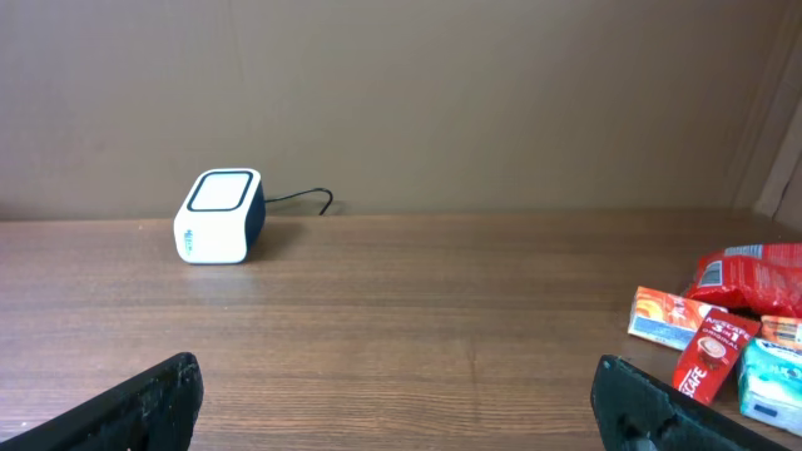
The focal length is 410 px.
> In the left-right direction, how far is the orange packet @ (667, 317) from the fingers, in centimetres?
24.0 cm to the right.
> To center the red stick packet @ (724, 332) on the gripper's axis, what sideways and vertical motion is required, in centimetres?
26.6 cm to the right and 14.5 cm down.
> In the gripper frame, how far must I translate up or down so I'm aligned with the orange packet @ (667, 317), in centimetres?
15.4 cm down.
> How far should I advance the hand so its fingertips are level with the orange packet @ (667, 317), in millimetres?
223 mm.
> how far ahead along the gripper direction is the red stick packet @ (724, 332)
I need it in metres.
0.192 m.
